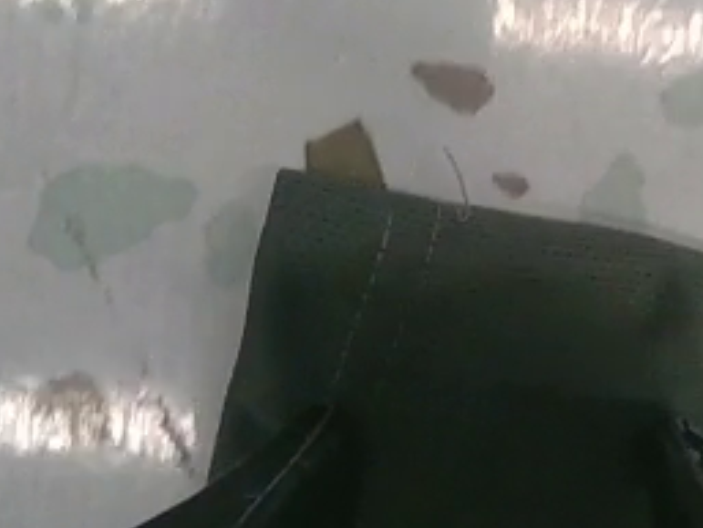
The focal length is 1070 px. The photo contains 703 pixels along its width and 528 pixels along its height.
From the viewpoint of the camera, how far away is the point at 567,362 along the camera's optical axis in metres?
0.152

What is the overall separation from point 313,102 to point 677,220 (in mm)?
54

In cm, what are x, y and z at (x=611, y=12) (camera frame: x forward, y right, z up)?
(14.4, 3.6, 3.5)

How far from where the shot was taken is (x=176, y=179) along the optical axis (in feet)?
0.493

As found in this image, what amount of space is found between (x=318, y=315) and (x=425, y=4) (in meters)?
0.045

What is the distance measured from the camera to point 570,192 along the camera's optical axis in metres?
0.148

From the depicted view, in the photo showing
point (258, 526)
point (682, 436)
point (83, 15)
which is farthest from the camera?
point (83, 15)

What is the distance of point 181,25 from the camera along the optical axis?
14.6cm

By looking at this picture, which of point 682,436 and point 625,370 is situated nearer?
point 682,436

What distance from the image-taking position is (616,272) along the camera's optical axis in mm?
149

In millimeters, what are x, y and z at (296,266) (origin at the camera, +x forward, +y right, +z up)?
(151, -7, 0)

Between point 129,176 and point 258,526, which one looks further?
point 129,176

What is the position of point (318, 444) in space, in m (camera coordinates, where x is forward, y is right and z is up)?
(0.128, -0.003, -0.021)

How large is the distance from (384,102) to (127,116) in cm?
3.4

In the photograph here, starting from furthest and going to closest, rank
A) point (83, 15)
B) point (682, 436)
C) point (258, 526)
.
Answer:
point (83, 15) > point (682, 436) > point (258, 526)

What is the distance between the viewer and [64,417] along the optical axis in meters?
0.157

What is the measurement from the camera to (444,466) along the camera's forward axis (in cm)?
15.6

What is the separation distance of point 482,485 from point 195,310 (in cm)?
4.8

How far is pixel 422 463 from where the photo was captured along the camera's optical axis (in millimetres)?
156

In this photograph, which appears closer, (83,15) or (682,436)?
(682,436)

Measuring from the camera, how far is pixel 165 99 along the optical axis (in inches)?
5.84

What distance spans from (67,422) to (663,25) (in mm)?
99

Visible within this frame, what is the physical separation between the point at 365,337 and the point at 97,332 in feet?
0.119
